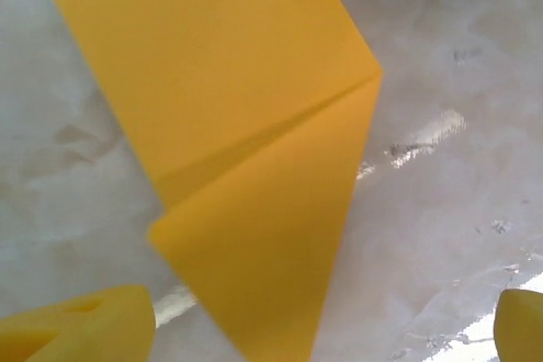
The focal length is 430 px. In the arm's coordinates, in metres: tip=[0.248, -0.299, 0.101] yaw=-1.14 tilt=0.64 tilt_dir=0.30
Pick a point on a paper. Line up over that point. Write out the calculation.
Paper: pixel (236, 70)
Going straight down, the gripper lands at: (302, 269)
Gap right in the image ~ -0.028 m
Gap up in the image ~ 0.073 m
Image right, in the arm's axes = (cos(yaw), sin(yaw)) = (cos(-1.14), sin(-1.14)) = (0.418, -0.909)
Image up, in the arm's axes = (-sin(yaw), cos(yaw)) = (0.909, 0.418)
Move = gap right * image right + gap up * image up = -0.028 * (0.418, -0.909) + 0.073 * (0.909, 0.418) = (0.055, 0.056) m
Target = tip + move = (0.248, -0.299) + (0.055, 0.056) = (0.303, -0.243) m
Length of the move = sqrt(0.055**2 + 0.056**2) = 0.078 m
Lined up before the move (within 0.02 m)? 0.078 >= 0.02, so no
